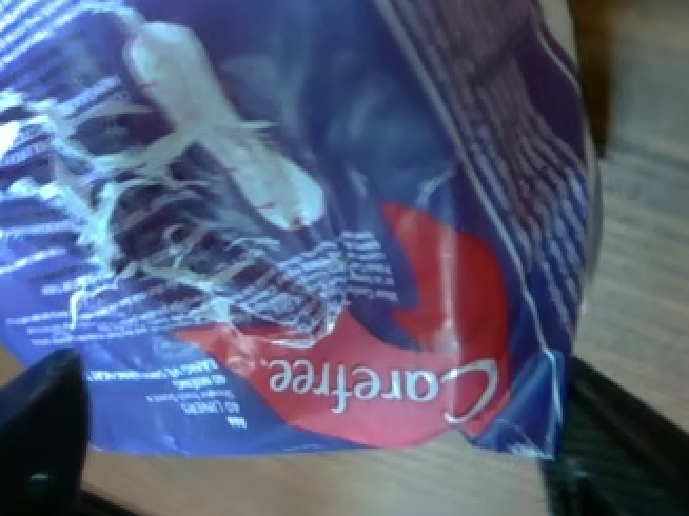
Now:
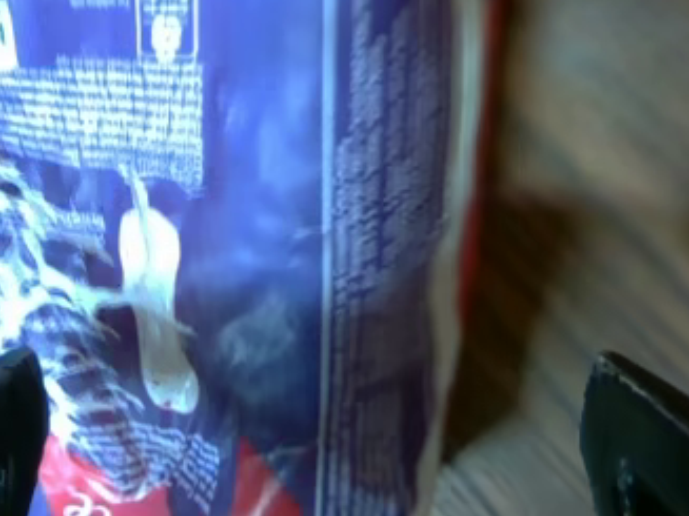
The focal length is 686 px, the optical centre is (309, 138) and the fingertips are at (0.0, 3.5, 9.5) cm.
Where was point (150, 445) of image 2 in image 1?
[309, 276]
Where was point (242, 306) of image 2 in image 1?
[291, 56]
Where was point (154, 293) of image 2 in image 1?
[207, 108]
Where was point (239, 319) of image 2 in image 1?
[296, 73]
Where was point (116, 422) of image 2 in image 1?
[264, 272]
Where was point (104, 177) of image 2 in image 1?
[83, 28]
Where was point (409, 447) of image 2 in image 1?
[555, 118]
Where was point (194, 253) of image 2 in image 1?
[215, 35]
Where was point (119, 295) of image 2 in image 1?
[178, 137]
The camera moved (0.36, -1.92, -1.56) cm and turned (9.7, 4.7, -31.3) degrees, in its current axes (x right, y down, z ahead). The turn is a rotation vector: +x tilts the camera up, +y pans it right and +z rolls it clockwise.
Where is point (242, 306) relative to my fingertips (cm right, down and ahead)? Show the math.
In image 1: (291, 56)
Lens distortion: small
With the camera's turn undone = (291, 56) rotated by (-9.7, -4.7, 31.3) degrees = (252, 154)
Disparity in y = 154 − 306 = -152 px
Pixels from centre = 154 − 138 = 16 px
Depth = (focal length × move down − pixels from centre × move ahead) ÷ disparity = (686 × (-1.92) − 16 × (-1.56)) ÷ (-152) = (-1317.12 − (-24.96)) ÷ (-152) = -1292.16 ÷ (-152) = 8.5 cm
Right of the camera = (x − centre x) × depth ÷ focal length = (242 − 309) × 8.5 ÷ 686 = -0.8 cm
Down from the camera = (y − centre y) × depth ÷ focal length = (306 − 138) × 8.5 ÷ 686 = 2.1 cm
Offset = (right, down, depth) − fingertips = (-0.8, 2.1, 8.5) − (0.0, 3.5, 9.5) = (-0.8, -1.4, -1.0) cm
Would closing now pinch that exact spot? maybe
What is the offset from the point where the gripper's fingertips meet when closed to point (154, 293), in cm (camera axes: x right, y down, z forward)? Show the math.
In image 1: (207, 108)
Lens distortion: small
With the camera's turn undone = (207, 108) rotated by (-9.7, -4.7, 31.3) degrees = (151, 154)
Disparity in y = 154 − 293 = -139 px
Pixels from centre = 154 − 138 = 16 px
Depth = (focal length × move down − pixels from centre × move ahead) ÷ disparity = (686 × (-1.92) − 16 × (-1.56)) ÷ (-139) = (-1317.12 − (-24.96)) ÷ (-139) = -1292.16 ÷ (-139) = 9.3 cm
Right of the camera = (x − centre x) × depth ÷ focal length = (154 − 309) × 9.3 ÷ 686 = -2.1 cm
Down from the camera = (y − centre y) × depth ÷ focal length = (293 − 138) × 9.3 ÷ 686 = 2.1 cm
Offset = (right, down, depth) − fingertips = (-2.1, 2.1, 9.3) − (0.0, 3.5, 9.5) = (-2.1, -1.4, -0.2) cm
Would closing now pinch that exact spot? maybe
